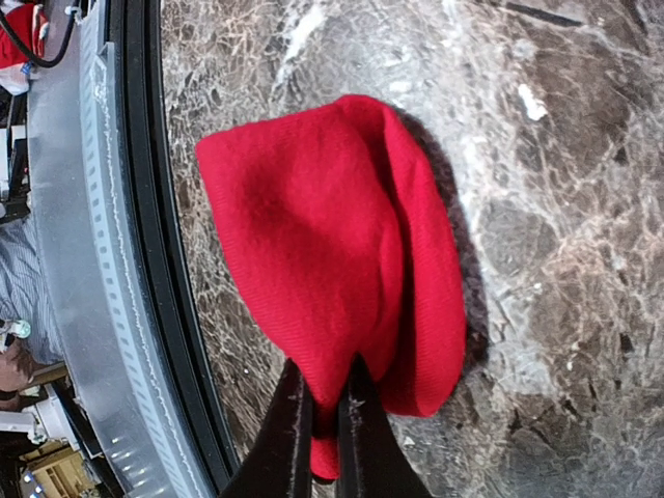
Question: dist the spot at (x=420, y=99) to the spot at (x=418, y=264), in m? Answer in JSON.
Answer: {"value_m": 0.038}

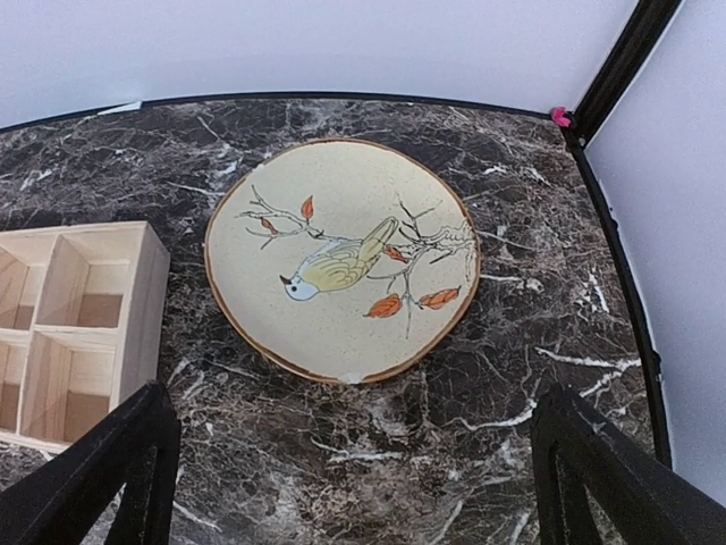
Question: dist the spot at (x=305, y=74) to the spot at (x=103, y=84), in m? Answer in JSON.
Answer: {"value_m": 0.246}

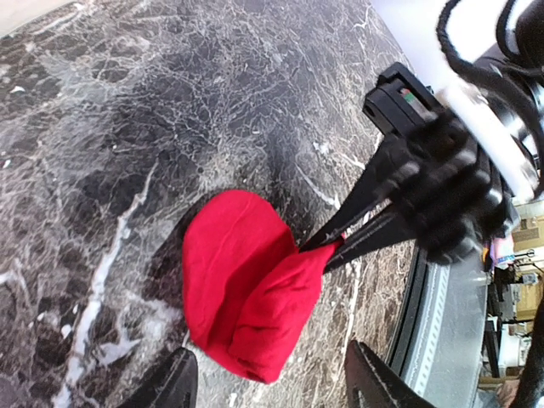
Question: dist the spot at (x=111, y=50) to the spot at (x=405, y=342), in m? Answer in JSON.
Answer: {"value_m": 0.342}

